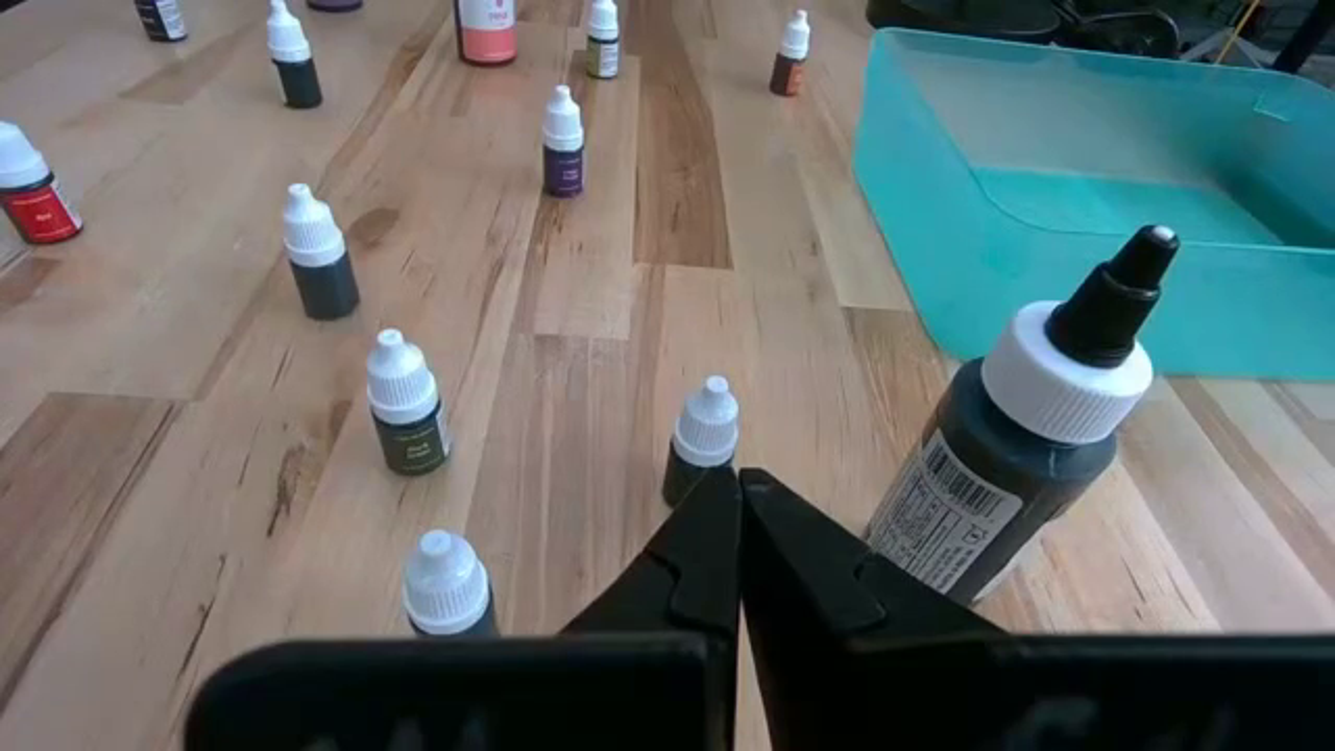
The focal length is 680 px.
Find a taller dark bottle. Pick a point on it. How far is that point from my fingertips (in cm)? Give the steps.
Where the fingertips would meet: pixel (741, 493), depth ≈ 10.9 cm
Taller dark bottle: pixel (1016, 447), depth ≈ 13.1 cm
Forward = object depth - fingertip depth = 13.1 - 10.9 = 2.2 cm
Right of the fingertips ≈ 5.6 cm
Down from the fingertips ≈ -0.5 cm
Total distance = √(forward² + right² + down²) = √(2.2² + 5.6² + (-0.5)²) = 6.0 cm
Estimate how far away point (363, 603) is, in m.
0.174
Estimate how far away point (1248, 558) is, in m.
0.218
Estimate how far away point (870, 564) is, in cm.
7.1
